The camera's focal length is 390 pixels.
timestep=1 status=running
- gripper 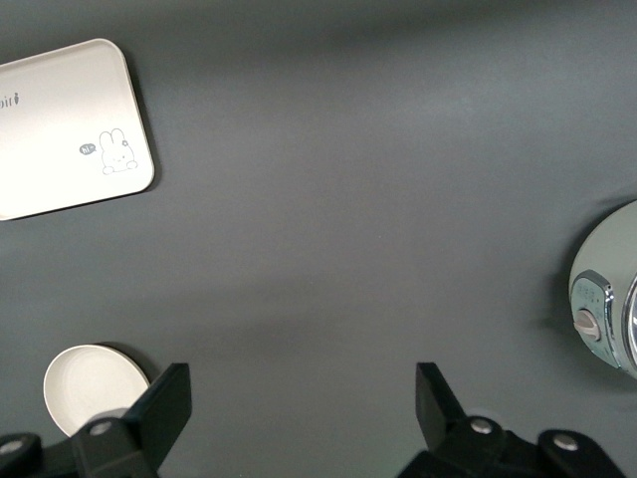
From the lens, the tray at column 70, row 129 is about 59cm away.
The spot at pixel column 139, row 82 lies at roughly 57cm from the camera.
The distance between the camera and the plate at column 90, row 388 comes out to 68cm.
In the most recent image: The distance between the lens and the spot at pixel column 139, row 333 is 65cm.
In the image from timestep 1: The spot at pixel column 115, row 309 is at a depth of 65cm.
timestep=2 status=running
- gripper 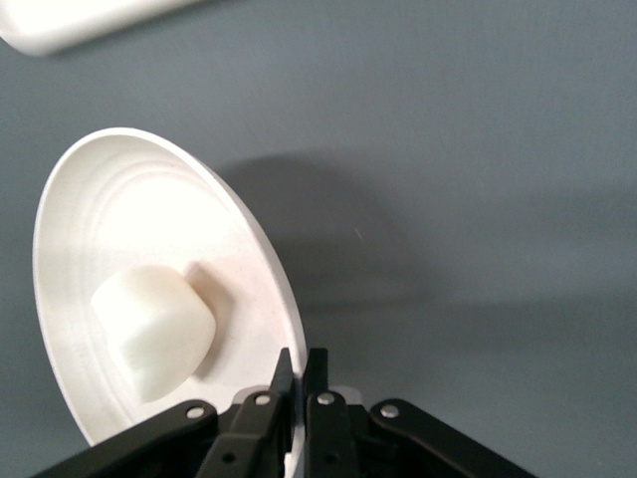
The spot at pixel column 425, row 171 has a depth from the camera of 24cm.
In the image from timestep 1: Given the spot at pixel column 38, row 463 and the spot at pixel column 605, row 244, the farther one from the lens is the spot at pixel column 605, row 244.
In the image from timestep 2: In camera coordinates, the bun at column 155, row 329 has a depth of 18cm.
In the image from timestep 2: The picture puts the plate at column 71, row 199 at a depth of 19cm.
